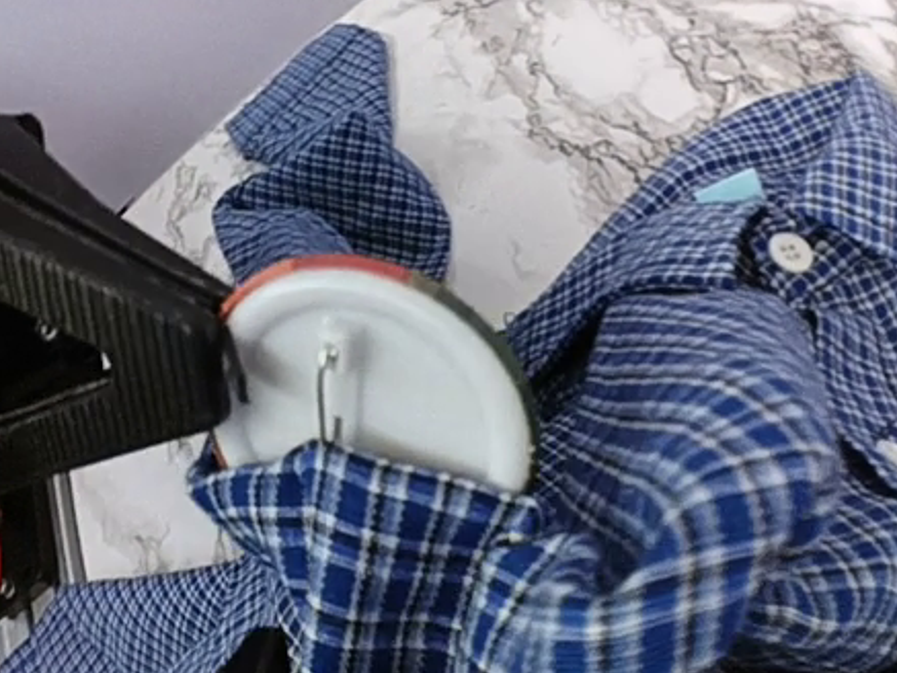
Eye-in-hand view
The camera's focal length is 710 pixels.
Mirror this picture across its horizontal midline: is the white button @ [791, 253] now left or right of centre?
right
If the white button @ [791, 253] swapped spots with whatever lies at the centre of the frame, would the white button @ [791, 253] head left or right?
left
